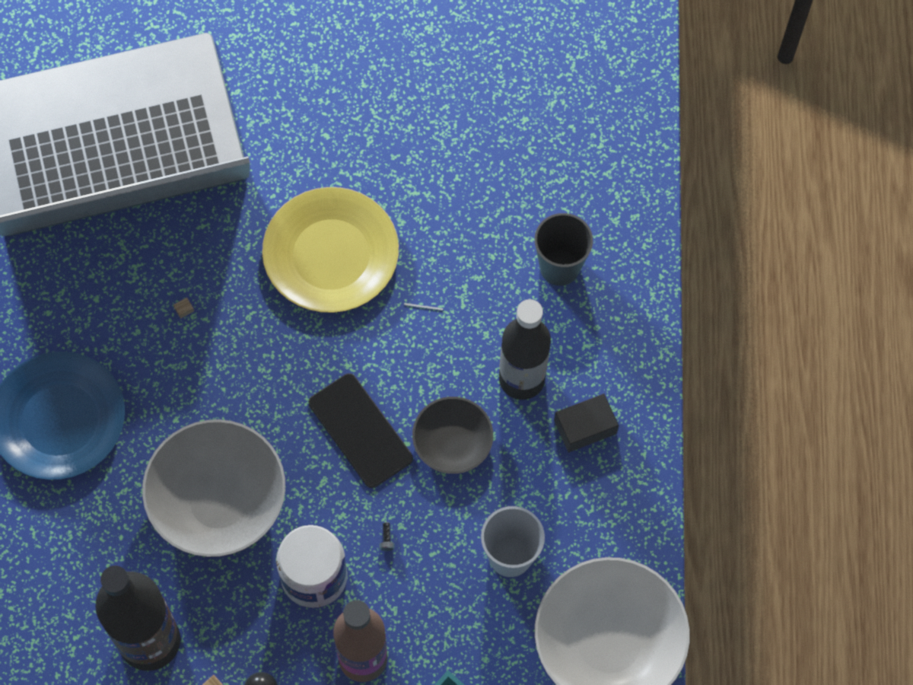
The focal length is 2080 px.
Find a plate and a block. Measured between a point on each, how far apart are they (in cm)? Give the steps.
Plate: pixel (330, 249), depth ≈ 272.6 cm
Block: pixel (586, 422), depth ≈ 261.1 cm
Offset in the image plane ≈ 39.7 cm
Depth offset = 272.6 - 261.1 = 11.5 cm
Total distance = √(offset in the image plane² + depth offset²) = √(39.7² + 11.5²) = 41.3 cm
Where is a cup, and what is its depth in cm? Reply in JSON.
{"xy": [512, 540], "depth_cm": 258.8}
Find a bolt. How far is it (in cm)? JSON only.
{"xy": [386, 538], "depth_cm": 257.7}
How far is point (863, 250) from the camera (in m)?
3.405
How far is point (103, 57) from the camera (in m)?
2.814
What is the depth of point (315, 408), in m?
2.642
